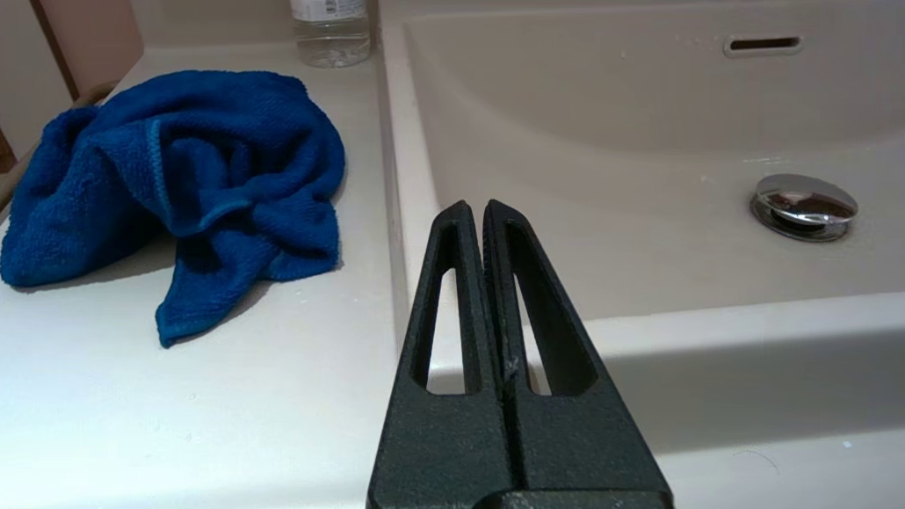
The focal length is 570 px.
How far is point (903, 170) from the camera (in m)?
0.46
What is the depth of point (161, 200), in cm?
22.4
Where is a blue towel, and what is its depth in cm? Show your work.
Position in the image: (205, 156)
Edge pixels: (1, 274), (341, 143)
Size in pixels = √((341 - 1)² + (274 - 143)²) = 364 px
Actual size ≈ 17.4 cm
Depth = focal length · actual size / size in pixels = 570 · 17.4 / 364 = 27.2 cm
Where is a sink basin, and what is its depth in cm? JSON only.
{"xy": [604, 95], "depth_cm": 46.1}
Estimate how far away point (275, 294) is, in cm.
25.5
